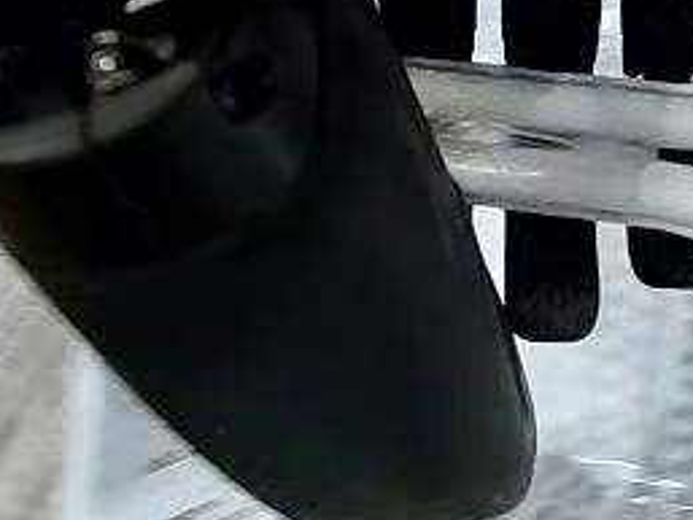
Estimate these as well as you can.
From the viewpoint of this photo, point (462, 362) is 3.3 inches away.
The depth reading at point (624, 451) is 16.6 inches.
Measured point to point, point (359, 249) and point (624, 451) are 15.6 inches apart.
